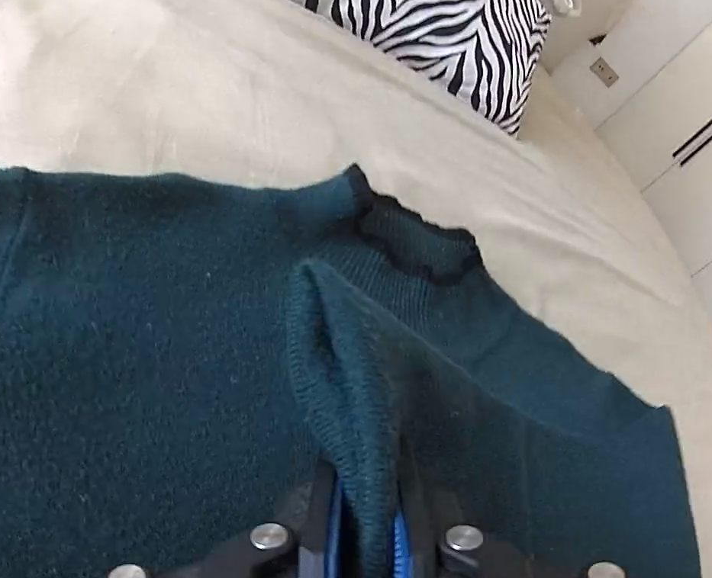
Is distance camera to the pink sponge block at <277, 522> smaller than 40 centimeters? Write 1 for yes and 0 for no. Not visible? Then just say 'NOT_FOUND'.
NOT_FOUND
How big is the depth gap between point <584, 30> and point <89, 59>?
Approximately 133.6 centimeters.
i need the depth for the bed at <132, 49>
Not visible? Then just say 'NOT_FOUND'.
Approximately 25.0 centimeters.
